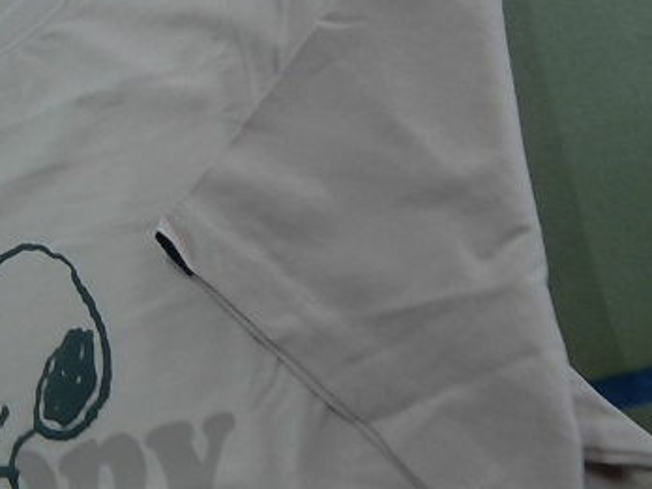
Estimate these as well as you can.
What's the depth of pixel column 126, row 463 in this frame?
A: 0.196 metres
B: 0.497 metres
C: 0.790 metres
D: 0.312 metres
D

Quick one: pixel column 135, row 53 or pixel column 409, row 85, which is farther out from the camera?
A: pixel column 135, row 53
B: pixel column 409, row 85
A

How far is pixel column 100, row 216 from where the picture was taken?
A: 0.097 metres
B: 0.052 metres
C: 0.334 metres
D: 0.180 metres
C

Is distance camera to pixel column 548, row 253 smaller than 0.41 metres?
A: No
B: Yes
B

